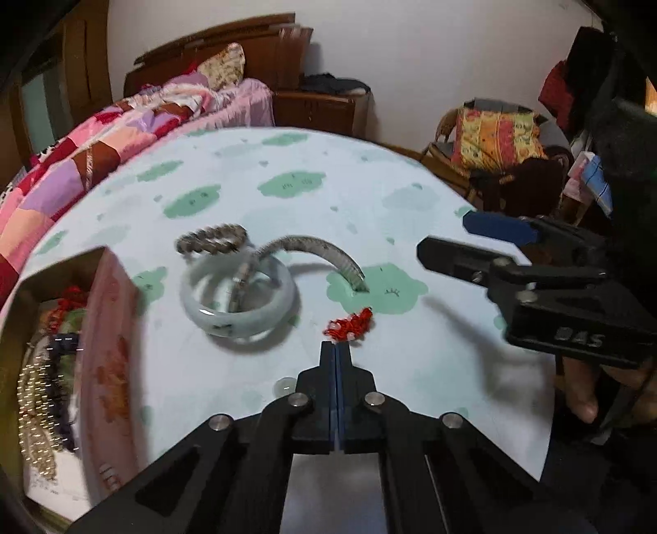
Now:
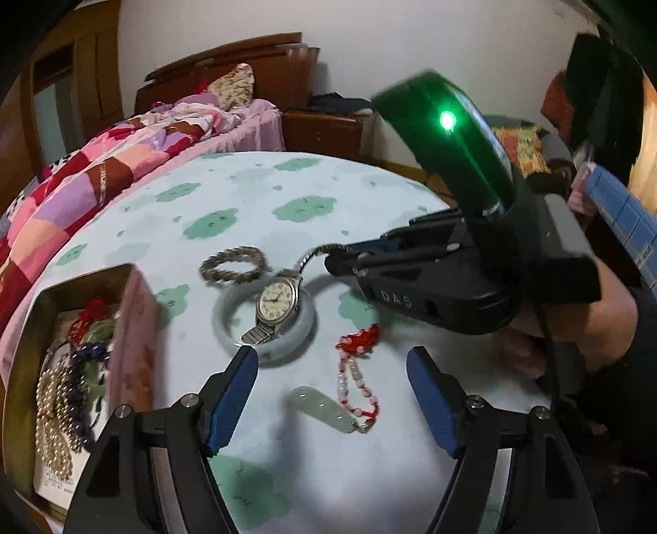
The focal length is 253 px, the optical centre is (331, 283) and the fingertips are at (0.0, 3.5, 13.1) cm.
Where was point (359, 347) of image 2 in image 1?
[349, 333]
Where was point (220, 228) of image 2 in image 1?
[202, 205]
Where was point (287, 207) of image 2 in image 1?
[273, 182]
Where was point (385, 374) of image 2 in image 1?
[380, 365]
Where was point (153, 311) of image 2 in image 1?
[129, 297]
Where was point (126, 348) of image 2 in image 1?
[98, 339]
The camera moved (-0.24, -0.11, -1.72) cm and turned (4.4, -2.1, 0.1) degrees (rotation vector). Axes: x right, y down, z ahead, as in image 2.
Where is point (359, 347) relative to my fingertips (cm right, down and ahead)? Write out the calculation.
Match in image 1: (349, 333)
Lens distortion: small
Corrected for the turn = (349, 333) rotated by (-4.4, 2.1, -0.1) degrees = (359, 354)
Parallax in y = 354 - 347 = 7 px, too small to triangulate
Estimated depth: about 16.2 cm
Right of the camera = (x - centre x) * depth / focal length = (359 - 331) * 16.2 / 253 = 1.8 cm
Down from the camera = (y - centre y) * depth / focal length = (347 - 283) * 16.2 / 253 = 4.1 cm
From the fingertips = (right, down, depth) - fingertips = (1.8, 4.1, 16.2) - (0.0, 3.5, 13.1) = (1.8, 0.6, 3.1) cm
Between the fingers? no
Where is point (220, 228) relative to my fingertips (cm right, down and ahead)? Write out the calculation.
Match in image 1: (202, 205)
Lens distortion: too large to triangulate
Estimated depth: about 24.8 cm
Right of the camera: about -11.8 cm
Down from the camera: about -5.9 cm
From the fingertips = (right, down, depth) - fingertips = (-11.8, -5.9, 24.8) - (0.0, 3.5, 13.1) = (-11.8, -9.4, 11.7) cm
Between the fingers? no
